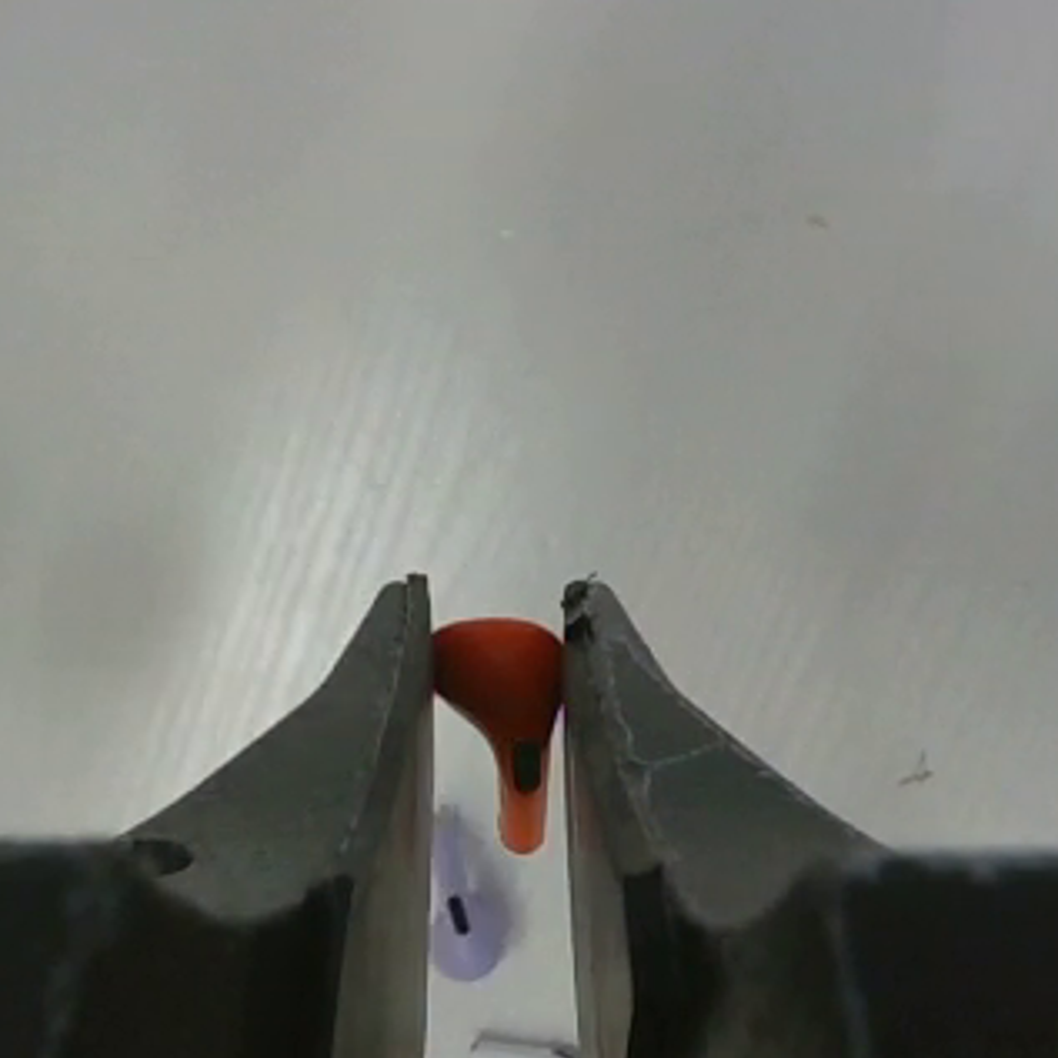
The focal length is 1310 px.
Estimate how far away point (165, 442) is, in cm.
27.7
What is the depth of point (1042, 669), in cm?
24.2
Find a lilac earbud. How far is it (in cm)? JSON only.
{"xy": [465, 906], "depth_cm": 25.8}
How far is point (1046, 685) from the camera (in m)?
0.242
